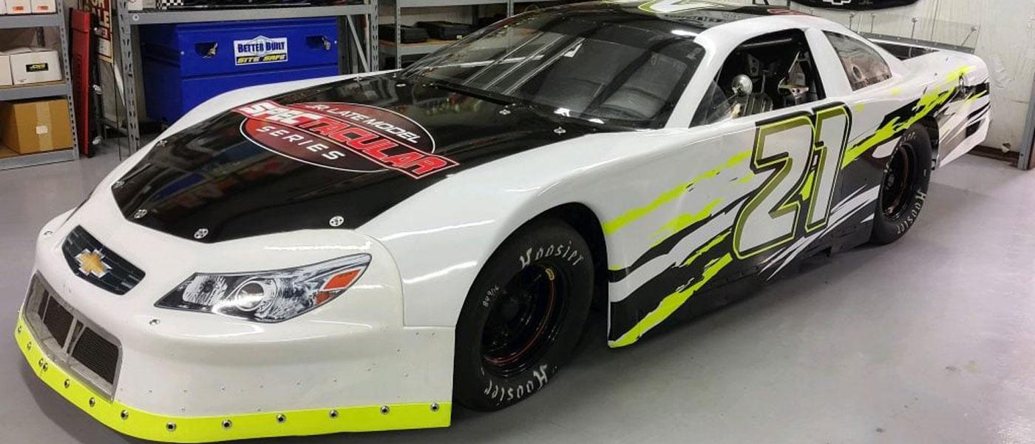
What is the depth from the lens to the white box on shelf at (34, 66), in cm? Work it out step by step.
Edge pixels: (0, 68), (60, 62)
Actual size across the view ≈ 35.3 cm
Size in the image = √((60 − 0)² + (68 − 62)²) = 60 px
Focal length ≈ 920 px
Distance from the camera = focal length × actual size / size in the image = 920 × 35.3 / 60 = 541.3 cm
